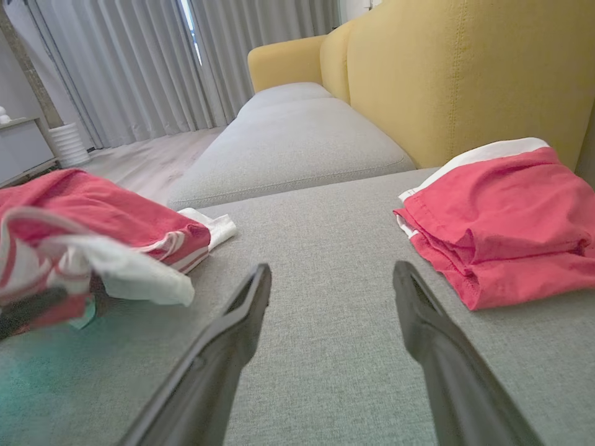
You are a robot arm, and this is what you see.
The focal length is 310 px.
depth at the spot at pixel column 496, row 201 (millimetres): 251
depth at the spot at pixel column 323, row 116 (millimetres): 1037
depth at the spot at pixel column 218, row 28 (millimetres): 3285
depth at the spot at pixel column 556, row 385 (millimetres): 146
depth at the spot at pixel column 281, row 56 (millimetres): 2604
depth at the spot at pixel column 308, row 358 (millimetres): 193
